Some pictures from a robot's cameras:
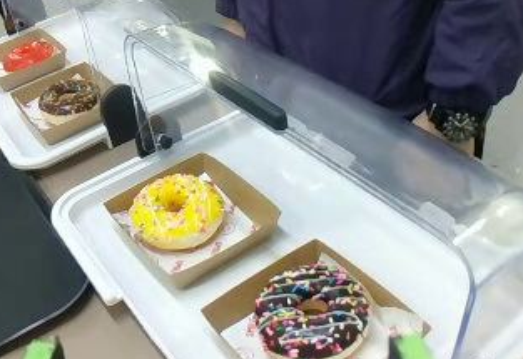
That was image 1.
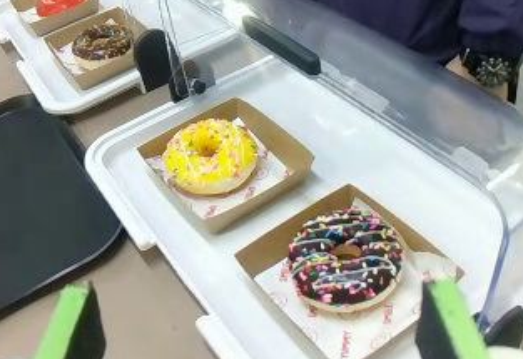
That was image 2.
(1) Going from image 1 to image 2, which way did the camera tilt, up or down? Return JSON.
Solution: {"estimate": "down"}
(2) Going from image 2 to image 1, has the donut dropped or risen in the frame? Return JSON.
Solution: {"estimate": "dropped"}
